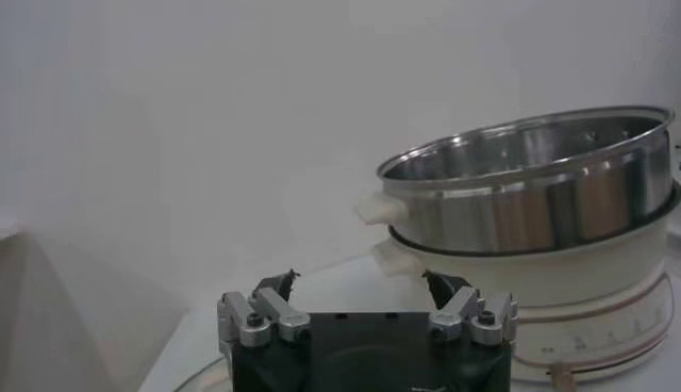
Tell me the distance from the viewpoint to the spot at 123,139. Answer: 24.7 in
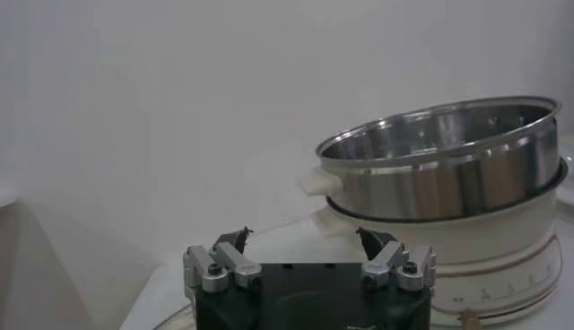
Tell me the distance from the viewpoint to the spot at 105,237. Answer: 26.7 in
